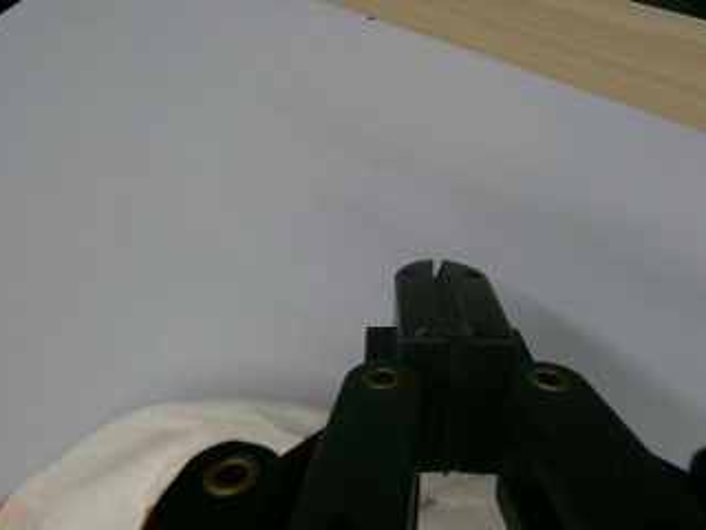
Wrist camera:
closer one? the spot at pixel (76, 47) / the spot at pixel (437, 144)
the spot at pixel (437, 144)
Say the depth of the spot at pixel (296, 303). In millimeters, please.
Maybe 164 millimeters.
Please give distance of the spot at pixel (252, 281) from the spot at pixel (526, 305). In millimeters, please.
Estimated: 93 millimeters.
